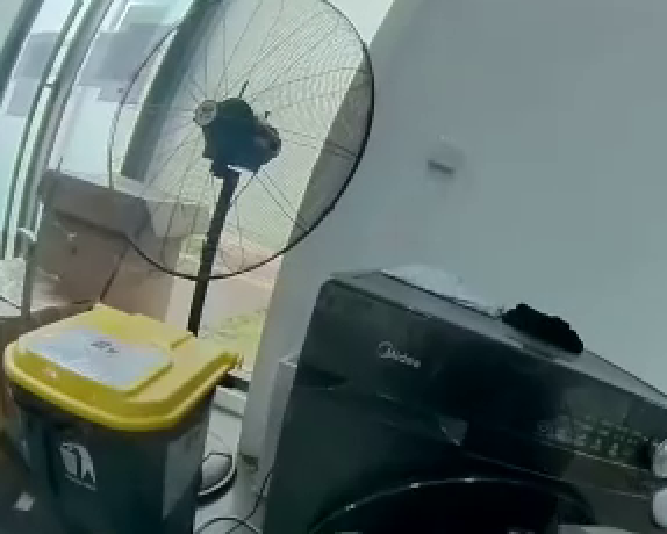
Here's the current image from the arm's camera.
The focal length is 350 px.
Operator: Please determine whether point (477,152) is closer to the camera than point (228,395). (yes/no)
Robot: yes
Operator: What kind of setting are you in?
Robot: Indoors, beside a window
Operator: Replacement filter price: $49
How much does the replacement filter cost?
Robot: The replacement filter costs $49.
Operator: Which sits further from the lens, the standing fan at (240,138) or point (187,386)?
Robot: the standing fan at (240,138)
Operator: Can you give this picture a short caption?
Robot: Corner with appliances and a bin
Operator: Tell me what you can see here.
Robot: I see a dark Midea front-loading machine with a black item on top, a dark bin with a yellow lid, a black standing fan and cardboard boxes near a window.
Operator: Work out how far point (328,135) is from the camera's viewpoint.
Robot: ~108 centimeters
